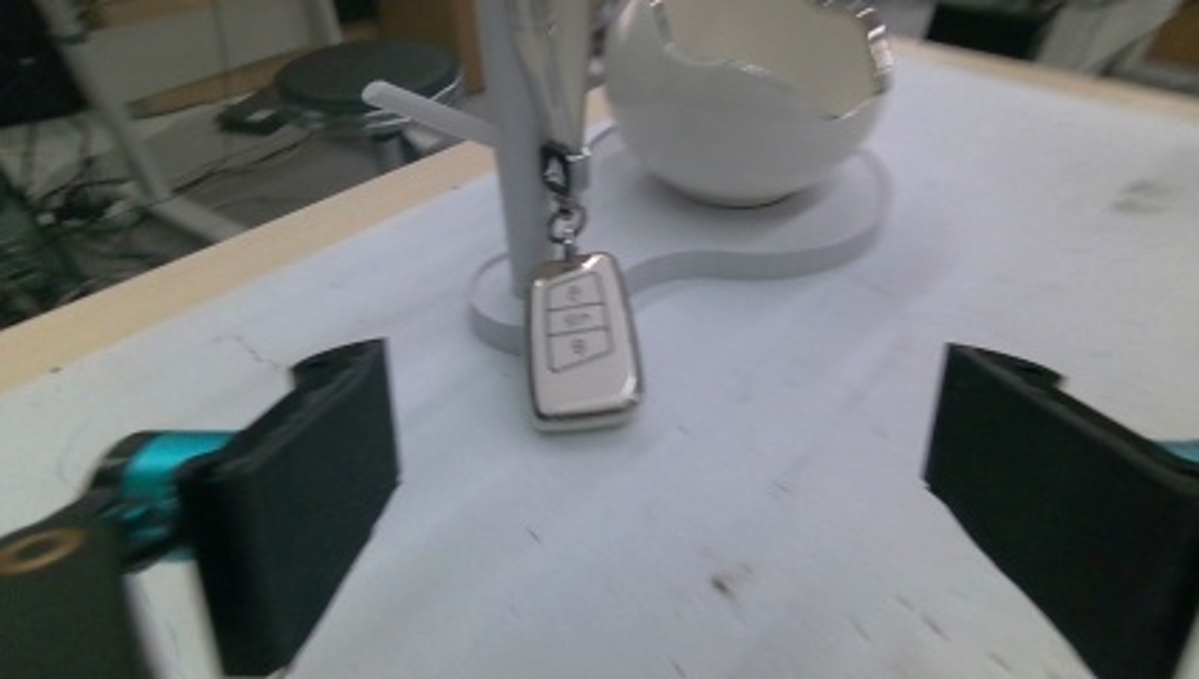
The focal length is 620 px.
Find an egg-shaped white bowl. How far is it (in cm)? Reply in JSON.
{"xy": [747, 77], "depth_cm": 24.2}
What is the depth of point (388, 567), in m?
0.185
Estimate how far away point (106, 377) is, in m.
0.245
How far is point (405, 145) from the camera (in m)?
1.126
